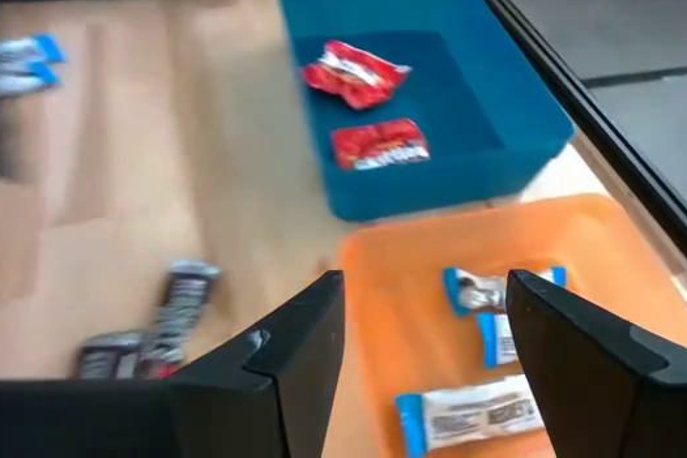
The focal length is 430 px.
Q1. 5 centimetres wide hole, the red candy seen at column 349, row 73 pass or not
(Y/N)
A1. N

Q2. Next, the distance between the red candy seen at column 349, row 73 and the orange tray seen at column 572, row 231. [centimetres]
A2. approximately 23.1 centimetres

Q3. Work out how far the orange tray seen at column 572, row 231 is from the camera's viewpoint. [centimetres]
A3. approximately 29.5 centimetres

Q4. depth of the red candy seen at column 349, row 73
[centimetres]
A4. approximately 37.9 centimetres

